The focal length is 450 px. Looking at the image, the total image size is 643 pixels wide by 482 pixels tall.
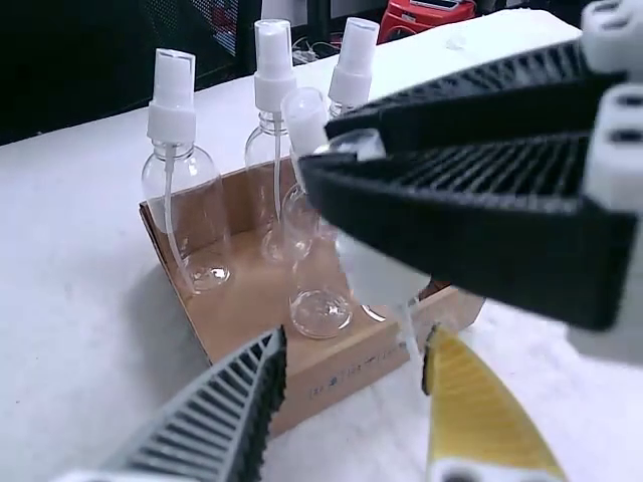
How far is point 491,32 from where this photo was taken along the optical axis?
62.9 centimetres

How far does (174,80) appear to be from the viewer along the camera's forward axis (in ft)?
0.729

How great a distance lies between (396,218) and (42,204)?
0.395 metres

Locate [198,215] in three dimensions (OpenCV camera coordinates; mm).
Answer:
(-73, -16, 267)

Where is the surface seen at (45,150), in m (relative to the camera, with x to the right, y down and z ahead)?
(-0.271, -0.090, 0.445)

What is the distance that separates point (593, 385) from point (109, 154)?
43.7 cm

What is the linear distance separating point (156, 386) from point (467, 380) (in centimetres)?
22.1

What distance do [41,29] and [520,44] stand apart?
59.4 cm

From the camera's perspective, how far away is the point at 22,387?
0.269 meters

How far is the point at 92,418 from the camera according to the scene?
25.5cm

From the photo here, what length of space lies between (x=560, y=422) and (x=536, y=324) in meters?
0.064

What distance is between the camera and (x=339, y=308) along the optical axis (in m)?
0.273

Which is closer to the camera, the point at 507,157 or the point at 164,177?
the point at 507,157

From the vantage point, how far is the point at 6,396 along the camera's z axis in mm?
265

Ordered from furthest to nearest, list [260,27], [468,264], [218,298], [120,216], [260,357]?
[120,216] > [218,298] > [260,27] > [260,357] > [468,264]

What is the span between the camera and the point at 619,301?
65 mm

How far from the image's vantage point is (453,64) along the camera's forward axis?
22.05 inches

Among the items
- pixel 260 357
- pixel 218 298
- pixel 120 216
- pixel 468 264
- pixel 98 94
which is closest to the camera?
pixel 468 264

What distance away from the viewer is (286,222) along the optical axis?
227 millimetres

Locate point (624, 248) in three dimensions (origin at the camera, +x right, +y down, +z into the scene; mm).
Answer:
(40, 1, 61)

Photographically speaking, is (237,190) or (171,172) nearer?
(171,172)

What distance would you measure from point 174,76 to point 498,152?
0.184 m

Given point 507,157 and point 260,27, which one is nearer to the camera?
point 507,157
